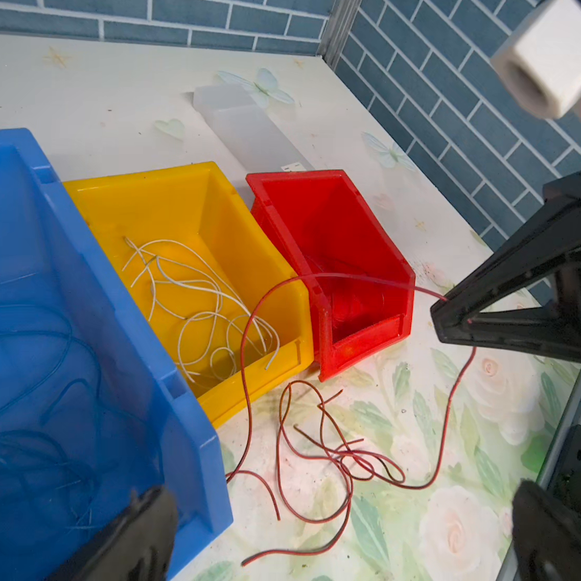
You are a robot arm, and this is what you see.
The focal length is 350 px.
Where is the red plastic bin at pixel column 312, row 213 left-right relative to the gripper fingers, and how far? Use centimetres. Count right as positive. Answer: -3.2
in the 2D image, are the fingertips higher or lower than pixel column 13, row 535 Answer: higher
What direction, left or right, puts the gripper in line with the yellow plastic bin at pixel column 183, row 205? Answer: left
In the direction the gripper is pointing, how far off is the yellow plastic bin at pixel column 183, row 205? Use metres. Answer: 0.238
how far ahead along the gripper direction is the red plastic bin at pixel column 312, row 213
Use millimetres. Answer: 325
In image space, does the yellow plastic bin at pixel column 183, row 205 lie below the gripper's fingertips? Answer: no
